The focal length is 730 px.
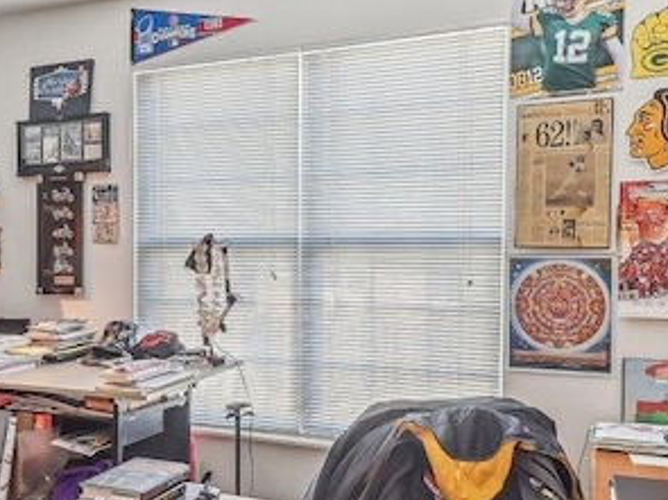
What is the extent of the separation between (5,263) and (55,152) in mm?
706

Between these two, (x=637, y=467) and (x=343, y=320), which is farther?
(x=343, y=320)

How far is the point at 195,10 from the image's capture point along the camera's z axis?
3687 mm

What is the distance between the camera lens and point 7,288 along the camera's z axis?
4.06 meters

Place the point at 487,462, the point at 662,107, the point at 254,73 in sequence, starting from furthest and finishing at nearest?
the point at 254,73
the point at 662,107
the point at 487,462

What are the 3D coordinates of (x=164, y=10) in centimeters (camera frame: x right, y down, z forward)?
(-86, -119, 375)

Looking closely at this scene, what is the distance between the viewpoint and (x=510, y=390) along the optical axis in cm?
306

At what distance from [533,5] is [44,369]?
8.32ft

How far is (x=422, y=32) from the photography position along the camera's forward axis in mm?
3257

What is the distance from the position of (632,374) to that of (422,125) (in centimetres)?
136

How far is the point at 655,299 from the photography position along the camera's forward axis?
286cm

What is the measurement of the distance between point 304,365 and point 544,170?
138 cm

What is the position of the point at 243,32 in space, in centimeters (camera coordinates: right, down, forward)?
(-44, -103, 358)

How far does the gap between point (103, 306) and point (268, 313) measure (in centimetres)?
98

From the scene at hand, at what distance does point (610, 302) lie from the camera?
116 inches

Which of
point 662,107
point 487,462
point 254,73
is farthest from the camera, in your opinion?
point 254,73

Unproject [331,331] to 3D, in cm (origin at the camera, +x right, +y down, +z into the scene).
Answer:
(-1, 39, 340)

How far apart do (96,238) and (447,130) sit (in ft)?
6.32

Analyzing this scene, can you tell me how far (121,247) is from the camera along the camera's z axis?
3817mm

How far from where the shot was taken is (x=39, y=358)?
318 cm

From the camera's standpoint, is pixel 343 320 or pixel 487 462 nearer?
pixel 487 462

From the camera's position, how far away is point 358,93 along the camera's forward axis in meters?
3.37

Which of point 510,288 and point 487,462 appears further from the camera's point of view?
point 510,288
